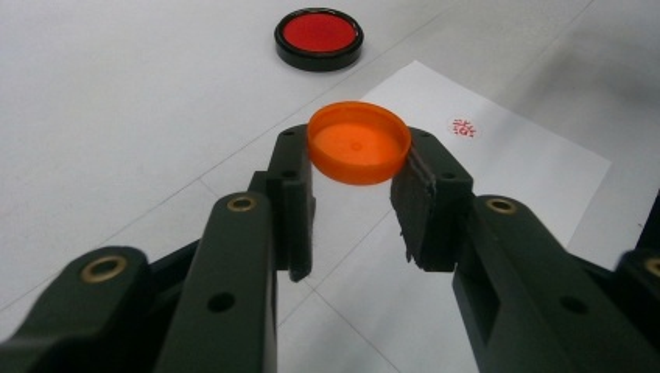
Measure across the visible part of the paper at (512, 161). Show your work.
Actual size ≈ 14.8 cm
Edge pixels: (380, 85), (588, 204)
Apparent size = sqrt((588 - 380)^2 + (204 - 85)^2) = 240 px
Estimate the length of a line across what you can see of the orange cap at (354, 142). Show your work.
Actual size ≈ 3.1 cm
Edge pixels: (308, 142), (410, 142)
Apparent size = 410 - 308 = 102 px
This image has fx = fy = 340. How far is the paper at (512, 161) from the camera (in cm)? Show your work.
Distance from the camera = focal length * actual size / apparent size = 340 * 14.8 / 240 = 21.0 cm
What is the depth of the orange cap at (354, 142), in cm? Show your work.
Distance from the camera = focal length * actual size / apparent size = 340 * 3.1 / 102 = 10.3 cm
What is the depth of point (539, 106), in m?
0.24
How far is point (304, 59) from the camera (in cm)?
24.0
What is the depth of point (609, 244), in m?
0.17
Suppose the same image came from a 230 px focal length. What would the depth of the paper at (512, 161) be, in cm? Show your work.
Distance from the camera = focal length * actual size / apparent size = 230 * 14.8 / 240 = 14.2 cm
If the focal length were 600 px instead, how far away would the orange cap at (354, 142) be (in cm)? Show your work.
Distance from the camera = focal length * actual size / apparent size = 600 * 3.1 / 102 = 18.2 cm
